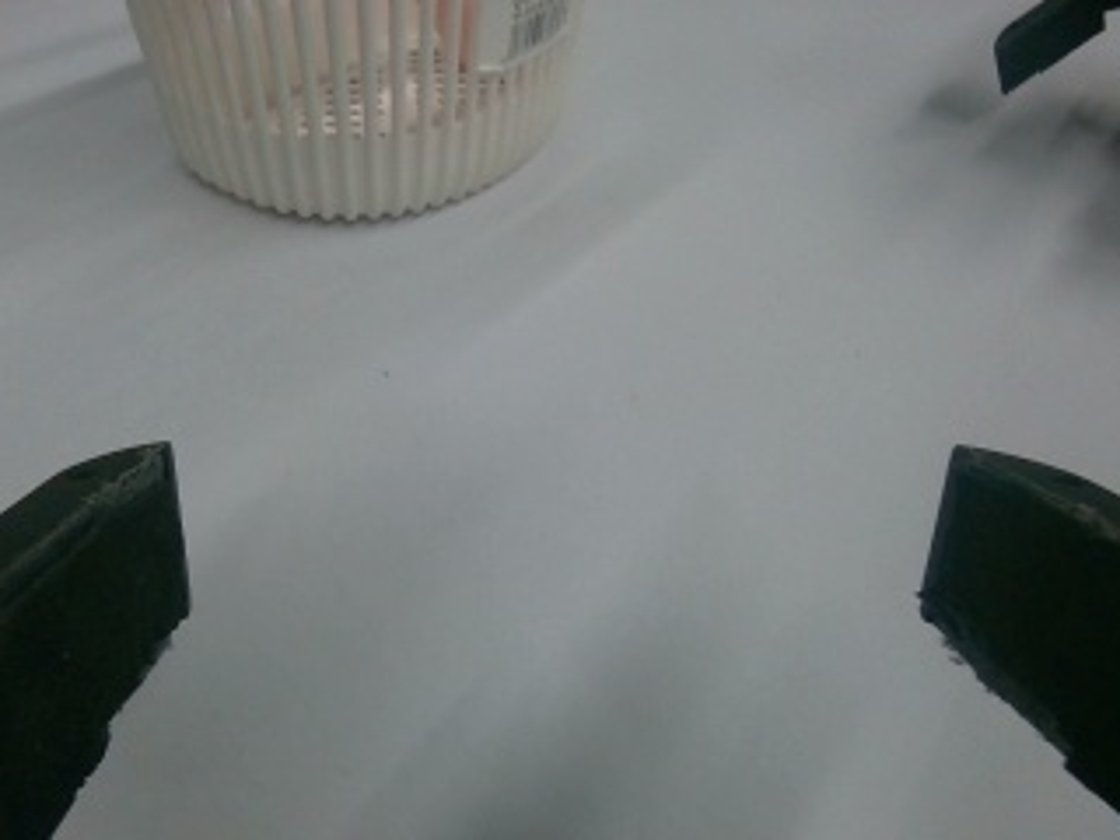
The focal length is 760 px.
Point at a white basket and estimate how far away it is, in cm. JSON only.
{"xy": [355, 110], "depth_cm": 21.1}
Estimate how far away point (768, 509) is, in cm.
18.5
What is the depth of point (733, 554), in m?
0.176
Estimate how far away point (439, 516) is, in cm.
17.7
